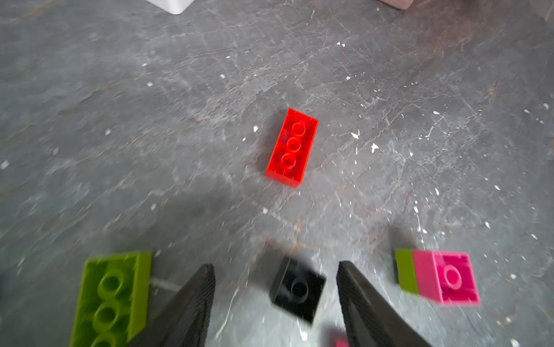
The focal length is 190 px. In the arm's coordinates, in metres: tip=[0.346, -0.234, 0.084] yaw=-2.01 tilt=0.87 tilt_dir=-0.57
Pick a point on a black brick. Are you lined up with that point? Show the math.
Black brick: at (298, 289)
Going straight down, the gripper lands at: (263, 266)
Offset right in the picture ≈ 0.024 m
Offset up in the picture ≈ -0.014 m
Picture right, in the arm's axes = (cos(yaw), sin(yaw)) = (cos(-2.01), sin(-2.01)) = (-0.425, -0.905)
Picture up, in the arm's axes = (-sin(yaw), cos(yaw)) = (0.905, -0.425)
Move = offset right · picture right + offset up · picture up = 0.024 · (-0.425, -0.905) + (-0.014) · (0.905, -0.425) = (-0.023, -0.016) m
Goal = tip + move = (0.346, -0.234) + (-0.023, -0.016) = (0.323, -0.250) m
Distance to move = √((-0.023)² + (-0.016)²) = 0.028 m
Lined up (within 0.02 m)? 0.028 ≥ 0.02, so no
